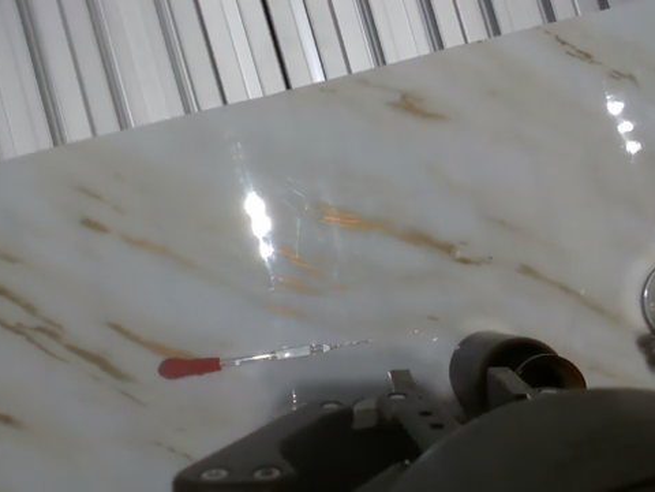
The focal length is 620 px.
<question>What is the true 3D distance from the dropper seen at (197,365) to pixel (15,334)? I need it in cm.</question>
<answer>Best guess: 11.9 cm.</answer>
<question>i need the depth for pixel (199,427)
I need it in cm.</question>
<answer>41.8 cm.</answer>
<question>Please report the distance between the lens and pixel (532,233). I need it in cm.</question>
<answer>Around 44.5 cm.</answer>
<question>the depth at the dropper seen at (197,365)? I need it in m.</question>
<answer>About 0.421 m from the camera.</answer>
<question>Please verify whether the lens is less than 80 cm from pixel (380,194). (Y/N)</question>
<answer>Y</answer>
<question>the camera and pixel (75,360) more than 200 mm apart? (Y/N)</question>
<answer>Y</answer>
